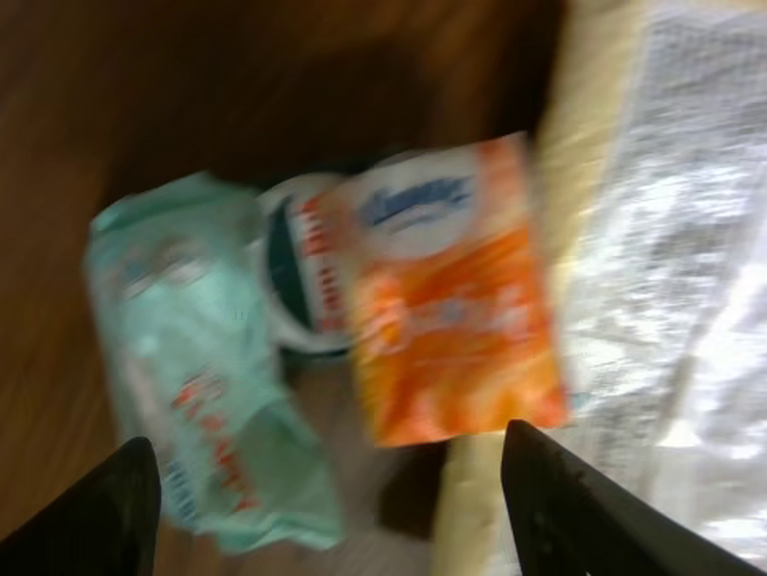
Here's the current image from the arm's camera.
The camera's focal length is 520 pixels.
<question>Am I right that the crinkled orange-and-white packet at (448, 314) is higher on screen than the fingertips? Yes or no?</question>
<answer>Yes</answer>
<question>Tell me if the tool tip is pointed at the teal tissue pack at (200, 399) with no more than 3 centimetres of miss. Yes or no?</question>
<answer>No</answer>
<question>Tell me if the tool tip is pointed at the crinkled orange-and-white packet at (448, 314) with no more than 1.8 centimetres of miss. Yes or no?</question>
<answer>No</answer>
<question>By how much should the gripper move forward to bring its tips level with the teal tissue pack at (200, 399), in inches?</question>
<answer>2.2 inches</answer>
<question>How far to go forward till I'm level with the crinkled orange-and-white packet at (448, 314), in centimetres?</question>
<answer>4.2 centimetres</answer>
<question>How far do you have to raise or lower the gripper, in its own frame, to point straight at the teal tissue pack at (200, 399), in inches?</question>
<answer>0.9 inches down</answer>
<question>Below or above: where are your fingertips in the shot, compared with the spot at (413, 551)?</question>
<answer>Above</answer>
